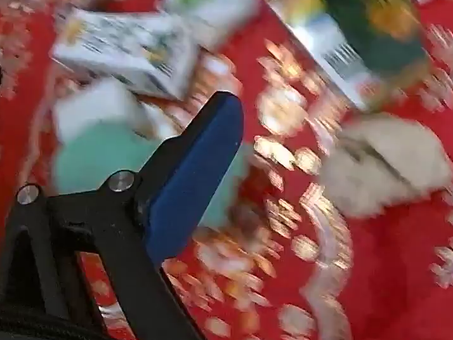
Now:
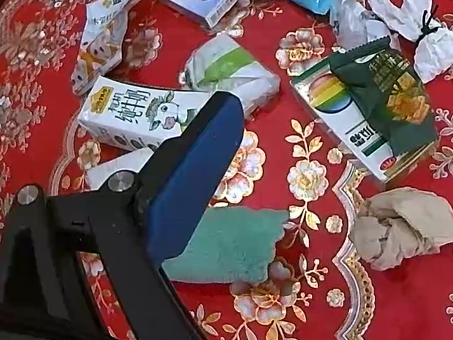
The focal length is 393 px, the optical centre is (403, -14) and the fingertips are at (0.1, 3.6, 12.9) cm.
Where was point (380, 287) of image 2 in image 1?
[357, 238]
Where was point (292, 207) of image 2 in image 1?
[258, 138]
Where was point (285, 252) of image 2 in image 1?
[253, 193]
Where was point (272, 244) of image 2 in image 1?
[238, 184]
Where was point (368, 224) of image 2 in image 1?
[337, 158]
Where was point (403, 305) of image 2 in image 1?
[382, 261]
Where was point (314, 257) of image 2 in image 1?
[285, 201]
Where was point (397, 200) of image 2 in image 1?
[375, 133]
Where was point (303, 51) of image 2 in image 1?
out of view
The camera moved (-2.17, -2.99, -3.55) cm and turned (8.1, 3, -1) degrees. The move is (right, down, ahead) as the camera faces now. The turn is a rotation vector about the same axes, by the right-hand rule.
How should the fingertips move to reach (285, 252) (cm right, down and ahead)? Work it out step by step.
In image 1: (253, 193)
Lens distortion: large, but it mostly cancels out here
With the camera's turn undone = (253, 193) rotated by (-8.1, -3, 1) degrees = (209, 273)
Shift in x = 209 - 285 = -76 px
Pixels from centre = 209 - 403 = -194 px
Depth = (focal length × move right - pixels from centre × move ahead) / shift = (393 × (-2.17) - (-194) × (-3.55)) / (-76) = (-852.81 - 688.7) / (-76) = -1541.51 / (-76) = 20.3 cm
Right of the camera ≈ -7.6 cm
Down from the camera ≈ 17.3 cm
Offset = (right, down, depth) - fingertips = (-7.6, 17.3, 20.3) - (0.1, 3.6, 12.9) = (-7.7, 13.7, 7.4) cm
Between the fingers? no
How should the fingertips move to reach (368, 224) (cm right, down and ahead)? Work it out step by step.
In image 1: (337, 158)
Lens distortion: large, but it mostly cancels out here
With the camera's turn undone = (337, 158) rotated by (-8.1, -3, 1) degrees = (306, 230)
Shift in x = 306 - 368 = -62 px
Pixels from centre = 306 - 403 = -97 px
Depth = (focal length × move right - pixels from centre × move ahead) / shift = (393 × (-2.17) - (-97) × (-3.55)) / (-62) = (-852.81 - 344.35) / (-62) = -1197.16 / (-62) = 19.3 cm
Right of the camera ≈ -2.0 cm
Down from the camera ≈ 13.5 cm
Offset = (right, down, depth) - fingertips = (-2.0, 13.5, 19.3) - (0.1, 3.6, 12.9) = (-2.1, 9.9, 6.4) cm
Between the fingers? no
